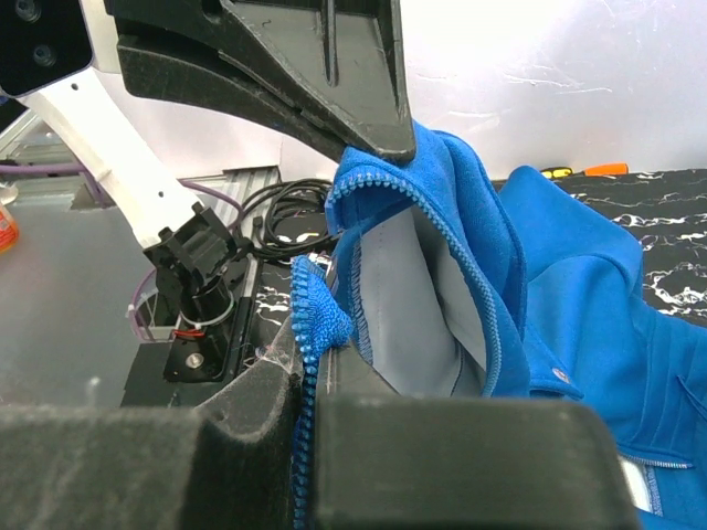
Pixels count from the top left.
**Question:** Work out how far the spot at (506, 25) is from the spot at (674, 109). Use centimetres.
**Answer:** They're about 30.6 cm apart.

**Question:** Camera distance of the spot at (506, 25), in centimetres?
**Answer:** Roughly 66.4 cm.

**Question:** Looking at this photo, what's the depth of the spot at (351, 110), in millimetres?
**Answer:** 149 mm or so.

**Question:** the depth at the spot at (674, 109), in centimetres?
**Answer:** Somewhere near 74.1 cm.

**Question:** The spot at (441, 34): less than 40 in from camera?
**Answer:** yes

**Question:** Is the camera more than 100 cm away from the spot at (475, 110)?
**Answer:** no

